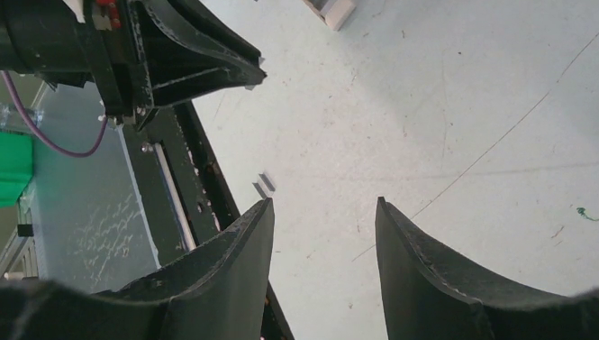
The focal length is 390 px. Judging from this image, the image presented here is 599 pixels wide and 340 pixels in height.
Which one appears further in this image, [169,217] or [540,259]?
[169,217]

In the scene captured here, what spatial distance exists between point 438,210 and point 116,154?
515mm

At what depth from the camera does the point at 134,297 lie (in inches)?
2.55

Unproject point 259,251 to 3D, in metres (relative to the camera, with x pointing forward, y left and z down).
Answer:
(0.118, 0.012, 0.024)

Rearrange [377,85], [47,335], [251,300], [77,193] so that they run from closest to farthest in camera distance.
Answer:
[47,335] < [251,300] < [377,85] < [77,193]

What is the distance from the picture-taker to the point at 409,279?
0.286 ft

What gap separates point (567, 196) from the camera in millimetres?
224

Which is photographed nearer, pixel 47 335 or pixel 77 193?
pixel 47 335

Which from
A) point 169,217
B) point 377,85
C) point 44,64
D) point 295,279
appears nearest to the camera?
point 44,64

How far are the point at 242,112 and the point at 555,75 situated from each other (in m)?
0.304

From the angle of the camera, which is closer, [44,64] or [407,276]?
[407,276]

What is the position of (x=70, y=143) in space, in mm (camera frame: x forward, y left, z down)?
(751, 425, -49)

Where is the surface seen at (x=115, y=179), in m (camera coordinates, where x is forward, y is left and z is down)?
(0.612, 0.279, 0.013)

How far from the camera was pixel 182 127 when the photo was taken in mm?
517

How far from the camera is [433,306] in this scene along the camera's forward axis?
6.8 cm

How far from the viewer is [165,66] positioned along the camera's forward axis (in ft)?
0.815

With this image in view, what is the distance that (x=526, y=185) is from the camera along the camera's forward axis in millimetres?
240

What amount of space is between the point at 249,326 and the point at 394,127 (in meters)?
0.237

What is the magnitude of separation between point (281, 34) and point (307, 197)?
17.8cm

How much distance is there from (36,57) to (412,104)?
0.796 feet

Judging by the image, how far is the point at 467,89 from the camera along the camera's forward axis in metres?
0.273

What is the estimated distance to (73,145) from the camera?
74.1 centimetres

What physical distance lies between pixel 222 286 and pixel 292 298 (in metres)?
0.299
